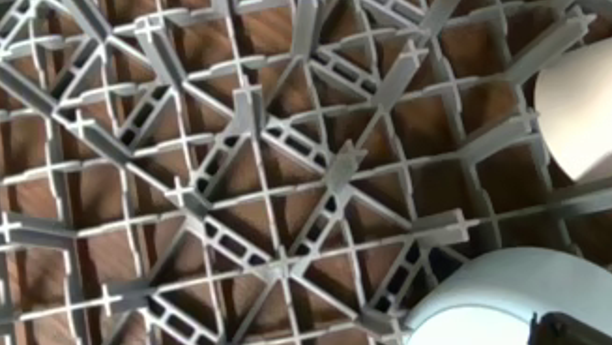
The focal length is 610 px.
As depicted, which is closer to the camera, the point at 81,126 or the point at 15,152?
the point at 81,126

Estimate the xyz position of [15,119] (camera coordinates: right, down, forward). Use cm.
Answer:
(-17.1, -3.1, 33.9)

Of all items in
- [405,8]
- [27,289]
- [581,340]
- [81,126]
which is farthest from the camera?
[405,8]

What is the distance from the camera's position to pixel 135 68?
34.8 centimetres

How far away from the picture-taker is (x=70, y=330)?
0.318 m

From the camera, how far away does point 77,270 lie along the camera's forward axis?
32.6cm

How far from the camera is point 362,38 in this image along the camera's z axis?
349mm

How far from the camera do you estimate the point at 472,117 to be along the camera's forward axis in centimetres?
35.4

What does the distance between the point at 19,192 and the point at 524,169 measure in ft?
0.932

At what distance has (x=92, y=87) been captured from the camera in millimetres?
343

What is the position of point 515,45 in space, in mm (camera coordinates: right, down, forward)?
(120, -74, 364)

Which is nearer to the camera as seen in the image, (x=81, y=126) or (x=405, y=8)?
(x=81, y=126)

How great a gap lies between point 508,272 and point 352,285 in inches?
3.87

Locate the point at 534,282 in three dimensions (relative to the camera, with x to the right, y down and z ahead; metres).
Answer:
(0.088, 0.042, 0.252)

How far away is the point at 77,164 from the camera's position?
33.0 centimetres

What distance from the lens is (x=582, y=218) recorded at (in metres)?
0.349

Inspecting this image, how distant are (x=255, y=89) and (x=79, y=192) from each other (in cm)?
12.7

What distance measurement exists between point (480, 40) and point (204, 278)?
0.209 metres

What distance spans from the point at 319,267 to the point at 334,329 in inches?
1.30

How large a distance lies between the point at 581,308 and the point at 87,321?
9.33 inches

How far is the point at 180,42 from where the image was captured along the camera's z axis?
1.159 ft

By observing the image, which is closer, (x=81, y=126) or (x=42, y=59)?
(x=81, y=126)

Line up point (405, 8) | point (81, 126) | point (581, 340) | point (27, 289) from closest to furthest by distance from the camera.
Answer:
point (581, 340)
point (81, 126)
point (27, 289)
point (405, 8)
